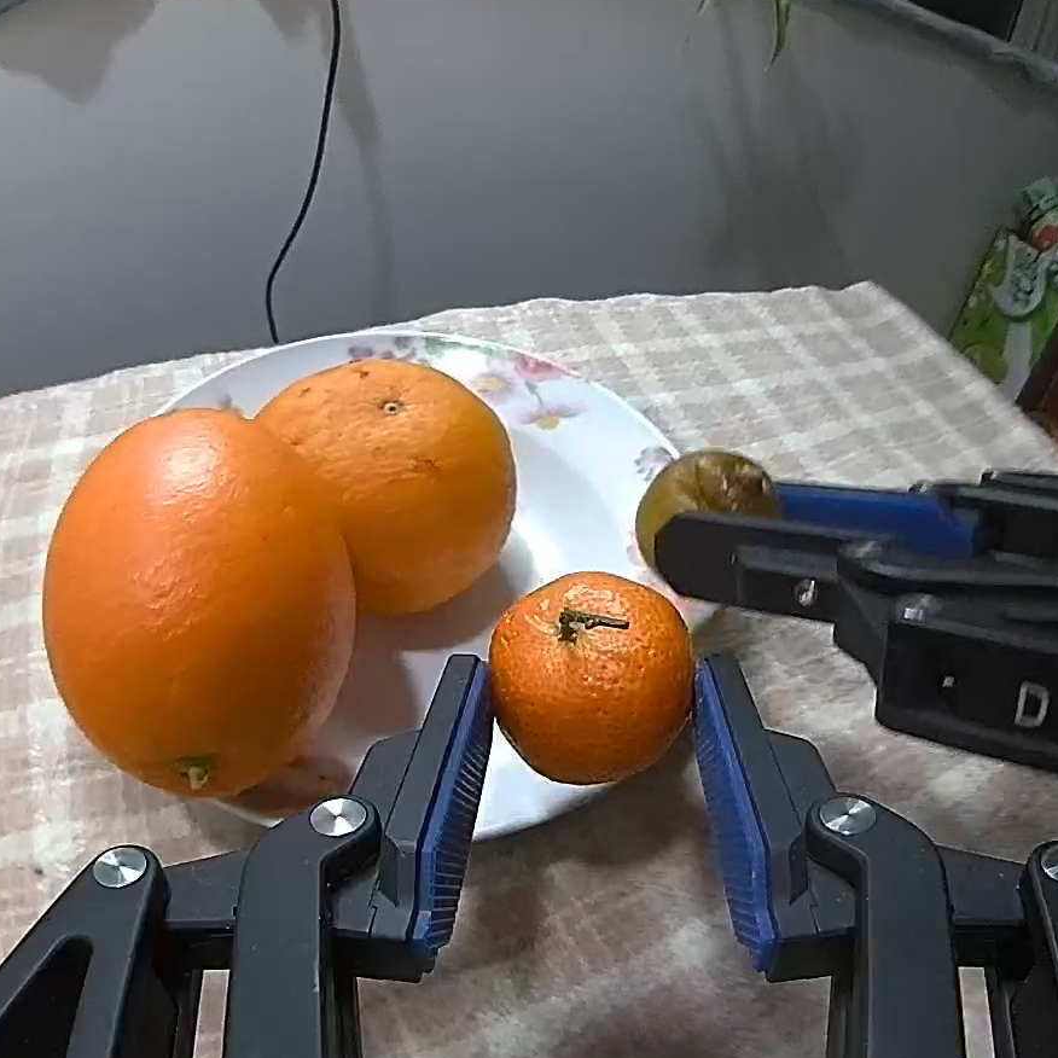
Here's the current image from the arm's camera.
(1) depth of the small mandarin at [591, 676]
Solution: It's roughly 11.1 cm from the lens.
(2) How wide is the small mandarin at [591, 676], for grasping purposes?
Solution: I'd say 3.3 cm.
